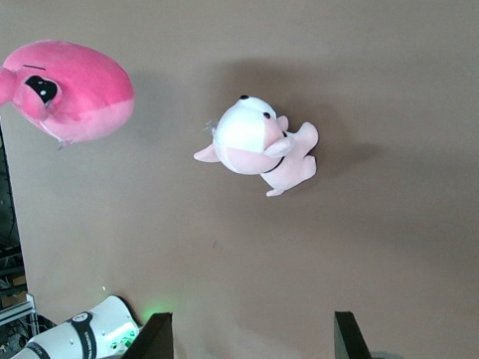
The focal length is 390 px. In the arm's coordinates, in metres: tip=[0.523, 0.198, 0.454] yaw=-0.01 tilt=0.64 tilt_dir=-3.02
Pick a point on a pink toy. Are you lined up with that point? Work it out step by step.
Pink toy: pixel (253, 144)
Going straight down, the gripper lands at: (464, 175)
Error right in the picture ≈ -0.242 m
Error up in the picture ≈ 0.044 m
Picture right, in the arm's axes = (cos(yaw), sin(yaw)) = (cos(-0.01), sin(-0.01)) = (1.000, -0.010)
Picture up, in the arm's axes = (-sin(yaw), cos(yaw)) = (0.010, 1.000)
Move = error right × picture right + error up × picture up = -0.242 × (1.000, -0.010) + 0.044 × (0.010, 1.000) = (-0.242, 0.046) m
Target = tip + move = (0.523, 0.198) + (-0.242, 0.046) = (0.281, 0.244) m
Distance to move = √((-0.242)² + 0.046²) = 0.246 m
Lined up (within 0.02 m)? 0.246 ≥ 0.02, so no
